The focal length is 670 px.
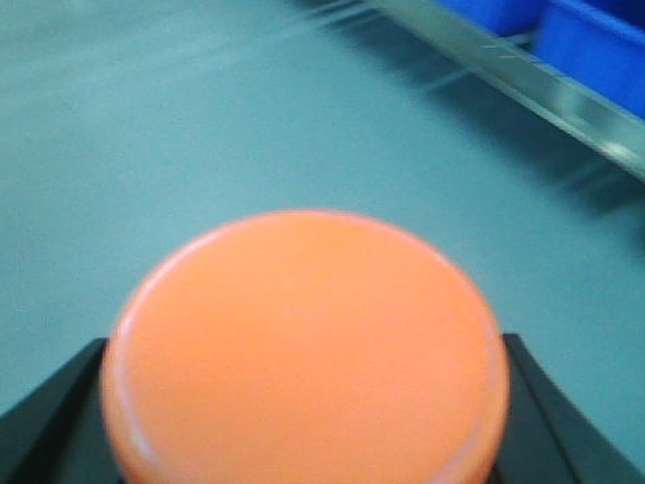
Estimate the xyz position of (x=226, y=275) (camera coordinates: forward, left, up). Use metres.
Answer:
(0.096, 0.014, -0.005)

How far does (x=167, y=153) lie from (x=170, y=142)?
0.132 ft

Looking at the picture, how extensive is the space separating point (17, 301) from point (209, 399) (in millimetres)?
1484

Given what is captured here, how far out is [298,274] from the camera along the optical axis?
0.096m

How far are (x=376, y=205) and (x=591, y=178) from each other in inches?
24.07

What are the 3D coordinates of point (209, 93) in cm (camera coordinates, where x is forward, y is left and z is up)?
(191.3, 32.6, 42.8)

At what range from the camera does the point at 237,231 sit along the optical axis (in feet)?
0.334

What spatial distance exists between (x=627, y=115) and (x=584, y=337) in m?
0.503

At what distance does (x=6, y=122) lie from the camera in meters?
1.831

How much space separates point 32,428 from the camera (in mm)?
89

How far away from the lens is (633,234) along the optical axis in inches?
65.63

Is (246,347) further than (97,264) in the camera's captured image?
No

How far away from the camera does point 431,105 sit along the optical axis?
195.5 cm

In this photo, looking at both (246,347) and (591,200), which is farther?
(591,200)

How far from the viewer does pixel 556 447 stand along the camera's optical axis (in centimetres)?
9.0

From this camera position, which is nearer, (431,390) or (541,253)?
(431,390)

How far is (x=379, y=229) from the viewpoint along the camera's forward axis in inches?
4.06
